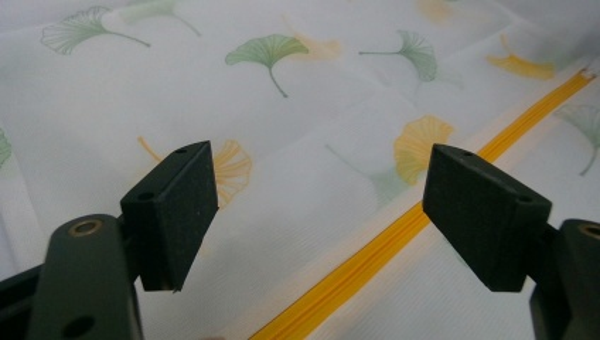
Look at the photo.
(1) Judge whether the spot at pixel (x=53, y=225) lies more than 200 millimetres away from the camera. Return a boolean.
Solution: False
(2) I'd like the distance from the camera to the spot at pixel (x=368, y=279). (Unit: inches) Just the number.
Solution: 5.2
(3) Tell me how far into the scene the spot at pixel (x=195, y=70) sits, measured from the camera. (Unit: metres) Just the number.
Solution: 0.192
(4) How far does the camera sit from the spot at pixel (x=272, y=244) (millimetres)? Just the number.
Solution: 135
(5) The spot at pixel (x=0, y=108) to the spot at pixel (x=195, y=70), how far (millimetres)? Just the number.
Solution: 99
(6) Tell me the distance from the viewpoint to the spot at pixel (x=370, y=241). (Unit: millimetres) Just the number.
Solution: 142
